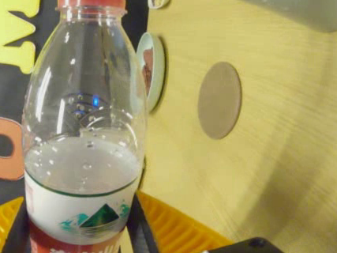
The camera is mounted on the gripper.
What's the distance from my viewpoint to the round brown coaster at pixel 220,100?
32.8 cm

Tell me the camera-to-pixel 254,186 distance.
24.2 cm

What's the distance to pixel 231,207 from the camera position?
26.8 cm

